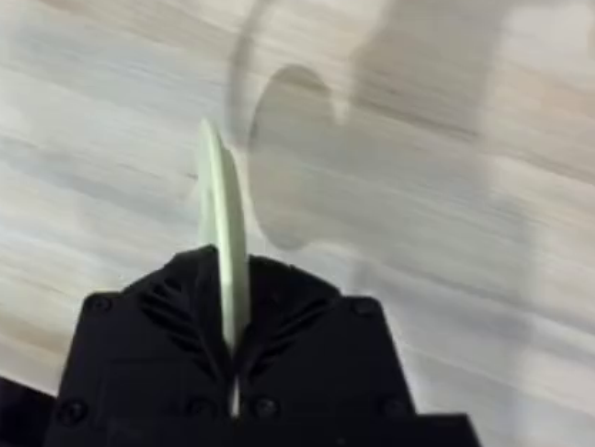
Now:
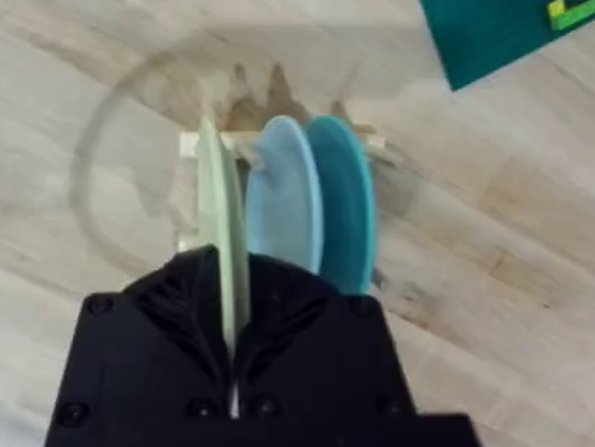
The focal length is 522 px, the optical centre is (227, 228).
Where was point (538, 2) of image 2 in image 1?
out of view
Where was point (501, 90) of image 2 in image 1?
out of view
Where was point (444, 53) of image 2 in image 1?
out of view
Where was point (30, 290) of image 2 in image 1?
[400, 131]
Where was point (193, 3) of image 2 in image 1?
out of view
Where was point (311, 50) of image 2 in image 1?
out of view
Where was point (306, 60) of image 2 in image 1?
out of view
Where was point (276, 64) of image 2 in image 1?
out of view
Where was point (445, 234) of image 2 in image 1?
out of view
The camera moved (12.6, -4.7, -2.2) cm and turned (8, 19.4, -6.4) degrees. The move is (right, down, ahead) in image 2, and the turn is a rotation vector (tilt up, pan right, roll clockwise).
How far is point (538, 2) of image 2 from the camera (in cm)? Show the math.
Match in image 1: out of view, so can't triangulate
Estimated depth ≈ 31.4 cm
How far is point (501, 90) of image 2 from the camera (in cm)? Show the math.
Match in image 1: out of view, so can't triangulate
Estimated depth ≈ 33.1 cm
